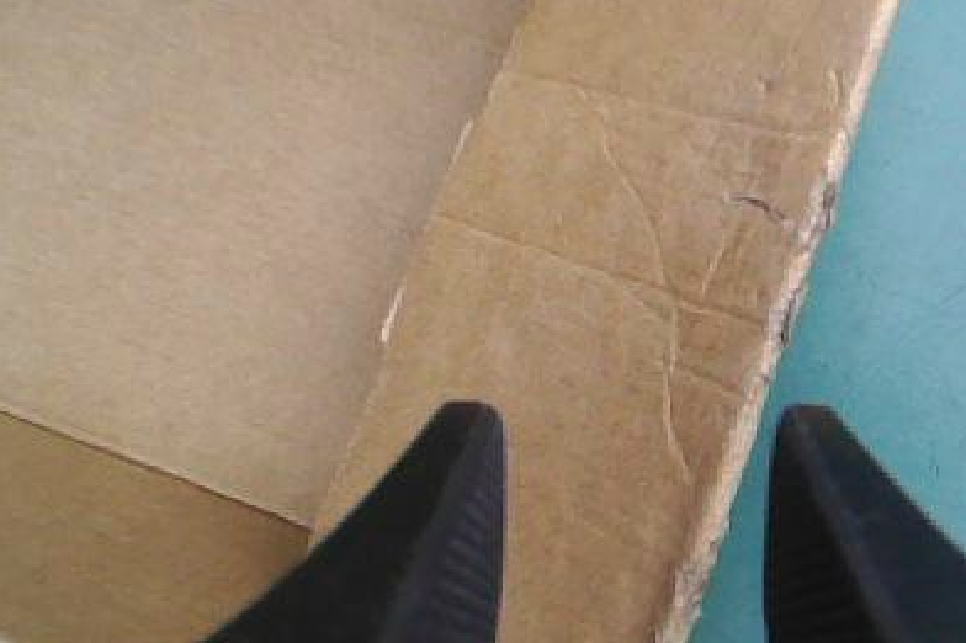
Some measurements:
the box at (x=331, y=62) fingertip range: 9.7 in.
